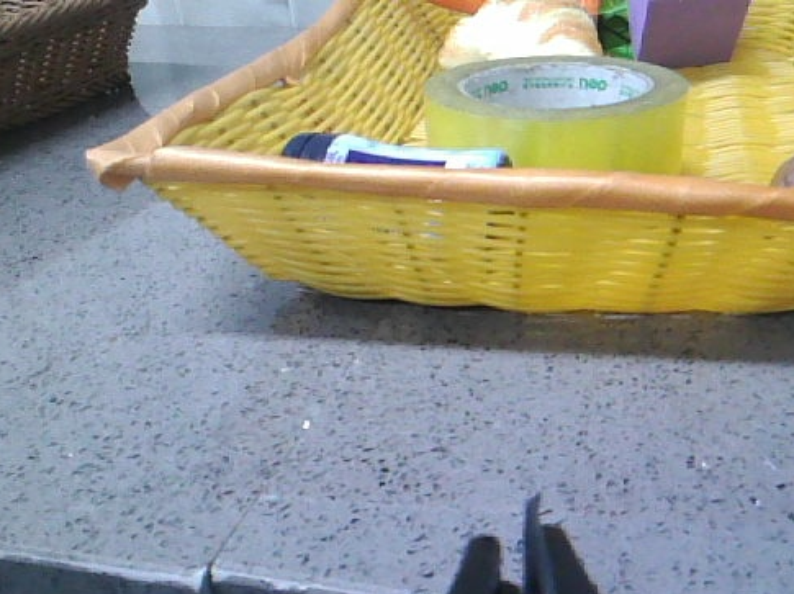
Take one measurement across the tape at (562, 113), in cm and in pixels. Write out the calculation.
Actual size ≈ 10.2 cm
Edges: (427, 105), (683, 118)
Size in the image = √((683 - 427)² + (118 - 105)²) = 256 px
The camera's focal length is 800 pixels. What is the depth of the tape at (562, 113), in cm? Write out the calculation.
Distance = focal length × actual size / size in the image = 800 × 10.2 / 256 = 31.9 cm
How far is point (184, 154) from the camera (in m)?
0.244
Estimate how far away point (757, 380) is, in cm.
25.5
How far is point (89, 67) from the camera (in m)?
0.528
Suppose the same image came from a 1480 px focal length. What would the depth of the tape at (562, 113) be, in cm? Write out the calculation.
Distance = focal length × actual size / size in the image = 1480 × 10.2 / 256 = 59.0 cm
